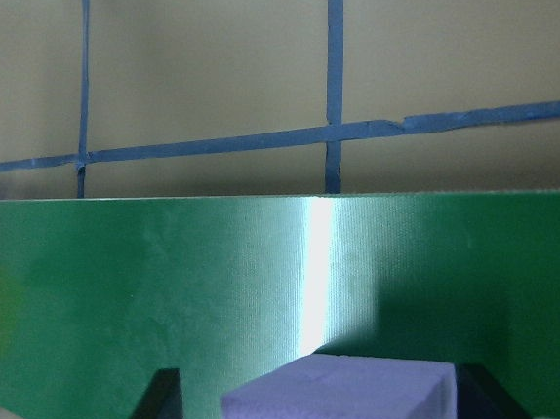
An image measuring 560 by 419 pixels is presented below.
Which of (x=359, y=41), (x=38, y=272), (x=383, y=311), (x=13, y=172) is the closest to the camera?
(x=383, y=311)

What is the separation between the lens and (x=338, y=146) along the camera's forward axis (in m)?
0.265

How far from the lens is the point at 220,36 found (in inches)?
12.48

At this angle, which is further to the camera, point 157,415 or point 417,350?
point 417,350

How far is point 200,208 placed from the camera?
226 mm

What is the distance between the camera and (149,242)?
0.245 m

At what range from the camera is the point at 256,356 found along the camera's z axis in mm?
205

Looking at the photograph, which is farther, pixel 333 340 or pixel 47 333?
pixel 47 333

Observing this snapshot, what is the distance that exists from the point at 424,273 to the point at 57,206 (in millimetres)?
232

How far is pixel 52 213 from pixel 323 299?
0.647ft

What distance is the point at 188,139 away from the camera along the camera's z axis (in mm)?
330

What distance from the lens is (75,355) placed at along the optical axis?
27.7 centimetres

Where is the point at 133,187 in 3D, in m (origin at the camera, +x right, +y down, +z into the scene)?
(-0.117, -0.018, 0.363)

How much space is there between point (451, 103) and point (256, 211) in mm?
116

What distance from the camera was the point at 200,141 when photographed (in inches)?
12.77

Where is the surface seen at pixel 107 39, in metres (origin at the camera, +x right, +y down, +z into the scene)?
(-0.146, -0.144, 0.384)

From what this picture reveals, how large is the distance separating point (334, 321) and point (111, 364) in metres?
0.146
